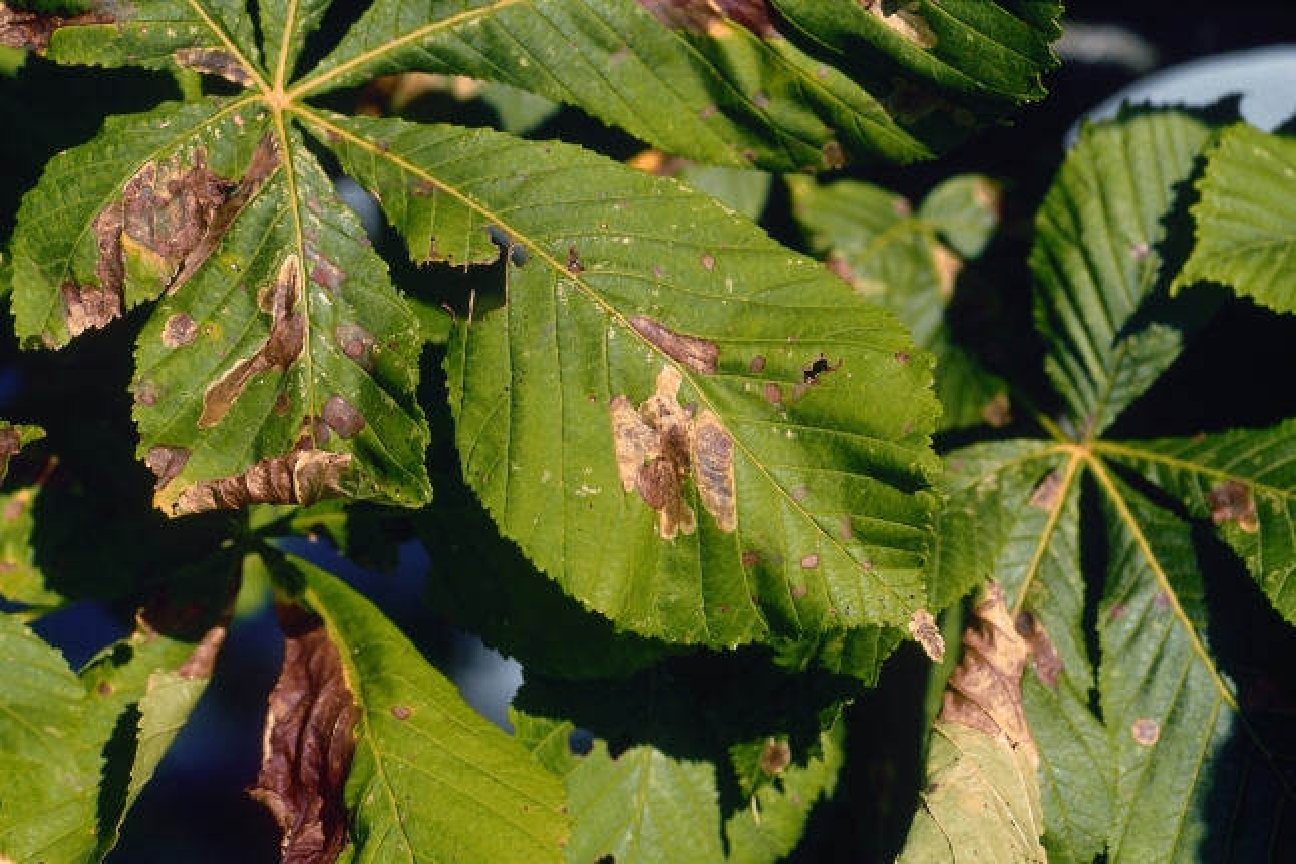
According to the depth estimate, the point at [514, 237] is 350 mm from the camera.
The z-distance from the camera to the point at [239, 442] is 340 mm.
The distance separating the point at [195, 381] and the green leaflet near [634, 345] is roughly 91 mm.
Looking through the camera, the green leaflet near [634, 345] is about 343 mm away.
